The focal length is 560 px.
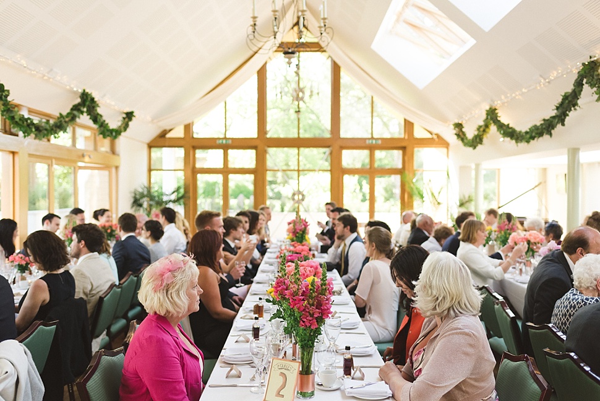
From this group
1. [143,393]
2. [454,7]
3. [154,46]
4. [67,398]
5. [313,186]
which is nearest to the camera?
[143,393]

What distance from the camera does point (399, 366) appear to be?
10.3 ft

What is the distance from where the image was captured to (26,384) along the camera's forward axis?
2.43m

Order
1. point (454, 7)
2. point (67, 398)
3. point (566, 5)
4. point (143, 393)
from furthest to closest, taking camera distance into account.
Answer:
point (454, 7), point (566, 5), point (67, 398), point (143, 393)

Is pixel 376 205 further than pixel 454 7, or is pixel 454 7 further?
pixel 376 205

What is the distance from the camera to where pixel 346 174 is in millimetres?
15211

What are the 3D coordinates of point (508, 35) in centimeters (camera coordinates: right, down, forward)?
(299, -236, 802)

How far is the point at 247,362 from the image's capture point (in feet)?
10.2

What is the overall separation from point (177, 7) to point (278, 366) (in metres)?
8.38

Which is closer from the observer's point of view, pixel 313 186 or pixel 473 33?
pixel 473 33

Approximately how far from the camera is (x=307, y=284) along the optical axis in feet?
8.46

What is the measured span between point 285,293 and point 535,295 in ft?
8.30

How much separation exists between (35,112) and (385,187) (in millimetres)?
9079

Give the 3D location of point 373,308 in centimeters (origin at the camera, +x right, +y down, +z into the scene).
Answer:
(61, 89, 460)

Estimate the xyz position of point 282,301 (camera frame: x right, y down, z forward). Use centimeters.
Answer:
(-8, 48, 266)

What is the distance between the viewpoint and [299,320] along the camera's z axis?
8.39 feet

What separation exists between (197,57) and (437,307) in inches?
419

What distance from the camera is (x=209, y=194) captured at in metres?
15.3

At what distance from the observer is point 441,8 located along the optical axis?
28.9ft

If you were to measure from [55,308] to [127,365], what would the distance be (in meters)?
1.73

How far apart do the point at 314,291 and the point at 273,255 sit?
6.48m

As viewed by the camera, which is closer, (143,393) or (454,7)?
(143,393)

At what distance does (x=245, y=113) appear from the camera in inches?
597
